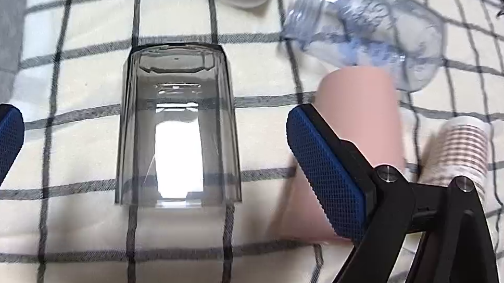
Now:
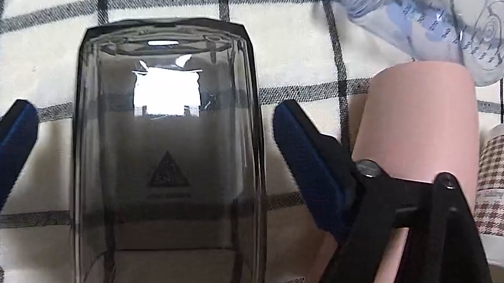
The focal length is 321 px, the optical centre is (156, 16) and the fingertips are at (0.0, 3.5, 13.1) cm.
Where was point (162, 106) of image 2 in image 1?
[173, 107]
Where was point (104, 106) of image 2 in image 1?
[139, 107]
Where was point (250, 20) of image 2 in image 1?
[233, 54]
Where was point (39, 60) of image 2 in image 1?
[89, 78]
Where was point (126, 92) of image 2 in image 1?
[152, 98]
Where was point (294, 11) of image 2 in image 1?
[264, 48]
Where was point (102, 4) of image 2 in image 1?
[134, 43]
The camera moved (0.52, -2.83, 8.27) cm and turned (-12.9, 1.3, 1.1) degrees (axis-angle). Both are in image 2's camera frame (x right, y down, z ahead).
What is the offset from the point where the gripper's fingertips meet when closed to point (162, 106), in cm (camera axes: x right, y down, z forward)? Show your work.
In image 1: (173, 107)
Lens distortion: small
Without the rotation = (173, 107) rotated by (12.9, -1.3, -1.1) degrees = (166, 32)
Disparity in y = 32 - 106 = -74 px
Pixels from centre = 32 - 16 = 16 px
Depth = (focal length · move down - pixels from centre · move ahead) / disparity = (321 · (-2.83) - 16 · 8.27) / (-74) = (-908.43 - 132.32) / (-74) = -1040.75 / (-74) = 14.1 cm
Right of the camera ≈ 0.3 cm
Down from the camera ≈ 4.1 cm
From the fingertips = (right, down, depth) - fingertips = (0.3, 4.1, 14.1) - (0.0, 3.5, 13.1) = (0.3, 0.6, 1.0) cm
Between the fingers? maybe
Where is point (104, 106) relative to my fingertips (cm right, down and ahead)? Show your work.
In image 1: (139, 107)
Lens distortion: small
Without the rotation = (139, 107) rotated by (12.9, -1.3, -1.1) degrees = (133, 33)
Disparity in y = 33 - 106 = -73 px
Pixels from centre = 33 - 16 = 17 px
Depth = (focal length · move down - pixels from centre · move ahead) / disparity = (321 · (-2.83) - 17 · 8.27) / (-73) = (-908.43 - 140.59) / (-73) = -1049.02 / (-73) = 14.4 cm
Right of the camera ≈ -2.4 cm
Down from the camera ≈ 4.2 cm
From the fingertips = (right, down, depth) - fingertips = (-2.4, 4.2, 14.4) - (0.0, 3.5, 13.1) = (-2.4, 0.7, 1.3) cm
Between the fingers? maybe
